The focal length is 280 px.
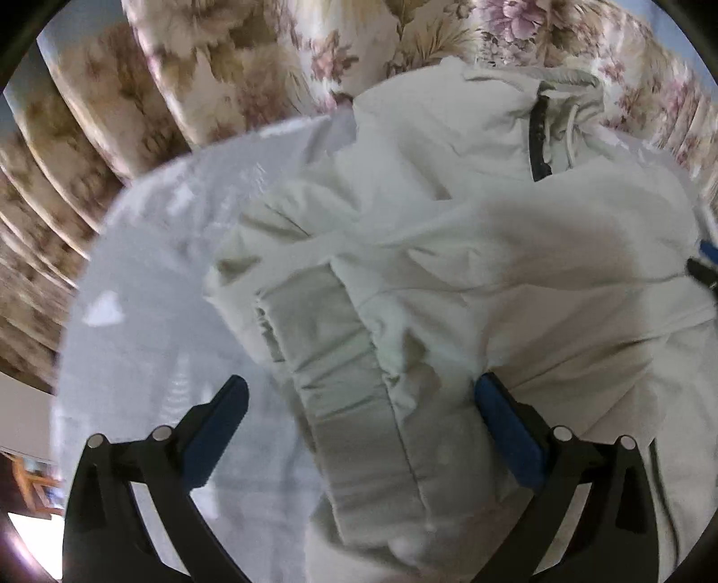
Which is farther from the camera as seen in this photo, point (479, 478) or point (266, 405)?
point (266, 405)

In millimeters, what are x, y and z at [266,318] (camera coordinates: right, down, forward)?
(-36, 9, 103)

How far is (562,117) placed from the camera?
0.451 ft

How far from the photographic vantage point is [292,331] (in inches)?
3.85

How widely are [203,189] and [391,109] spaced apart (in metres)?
0.18

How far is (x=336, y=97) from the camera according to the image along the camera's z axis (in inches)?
10.04

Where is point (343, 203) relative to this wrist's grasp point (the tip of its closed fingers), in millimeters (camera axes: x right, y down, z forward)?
(-8, -85, 16)

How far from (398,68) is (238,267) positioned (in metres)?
0.33

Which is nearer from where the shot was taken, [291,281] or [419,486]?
[419,486]

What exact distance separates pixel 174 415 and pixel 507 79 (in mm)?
297

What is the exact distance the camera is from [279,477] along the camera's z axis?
0.11 m

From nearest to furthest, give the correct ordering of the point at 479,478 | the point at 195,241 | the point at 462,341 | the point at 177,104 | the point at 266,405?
the point at 479,478, the point at 462,341, the point at 266,405, the point at 195,241, the point at 177,104

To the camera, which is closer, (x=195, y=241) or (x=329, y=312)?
(x=329, y=312)

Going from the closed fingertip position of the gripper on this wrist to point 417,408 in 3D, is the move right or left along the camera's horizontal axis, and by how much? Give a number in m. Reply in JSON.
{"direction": "right", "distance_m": 0.020}

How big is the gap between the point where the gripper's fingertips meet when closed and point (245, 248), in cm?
8.6

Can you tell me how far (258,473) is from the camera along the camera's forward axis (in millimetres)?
109

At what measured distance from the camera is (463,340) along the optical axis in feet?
0.31

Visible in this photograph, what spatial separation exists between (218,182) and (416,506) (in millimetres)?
277

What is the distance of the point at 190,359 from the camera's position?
142 mm

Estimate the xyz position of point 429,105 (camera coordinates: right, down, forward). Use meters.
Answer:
(0.049, -0.132, 0.156)

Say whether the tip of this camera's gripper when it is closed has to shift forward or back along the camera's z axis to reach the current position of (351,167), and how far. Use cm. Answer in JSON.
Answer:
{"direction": "forward", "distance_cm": 2.6}

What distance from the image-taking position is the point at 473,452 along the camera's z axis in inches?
3.06

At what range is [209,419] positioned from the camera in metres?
0.07

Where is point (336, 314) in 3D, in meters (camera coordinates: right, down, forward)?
(-0.009, 0.007, 0.104)

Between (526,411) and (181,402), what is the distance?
0.17m

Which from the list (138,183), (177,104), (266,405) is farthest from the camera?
(138,183)

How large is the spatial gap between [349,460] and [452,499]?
0.123 ft
